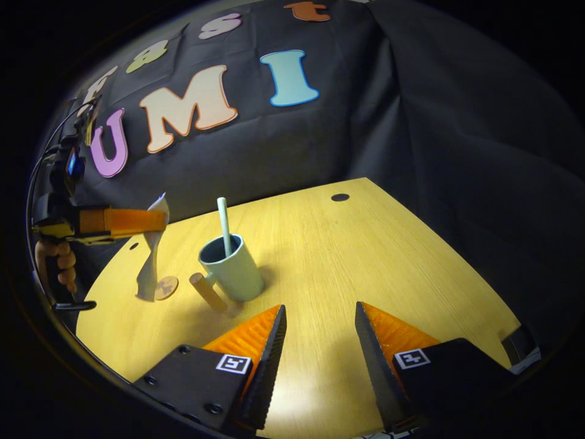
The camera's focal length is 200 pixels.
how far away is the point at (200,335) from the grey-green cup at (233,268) approx 147 millimetres
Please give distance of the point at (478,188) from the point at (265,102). 751 millimetres or so.
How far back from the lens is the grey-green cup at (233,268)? Looks like 263 millimetres.
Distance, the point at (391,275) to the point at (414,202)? About 643 millimetres apart.
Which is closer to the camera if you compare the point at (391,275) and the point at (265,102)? It's the point at (391,275).
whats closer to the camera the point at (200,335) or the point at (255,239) The point at (200,335) is the nearer one.
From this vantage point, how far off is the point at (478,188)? I'd estimate 374 millimetres.
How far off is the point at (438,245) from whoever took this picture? Around 285 millimetres.
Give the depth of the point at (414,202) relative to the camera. 744 millimetres.
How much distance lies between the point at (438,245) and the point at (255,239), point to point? roughly 400 millimetres
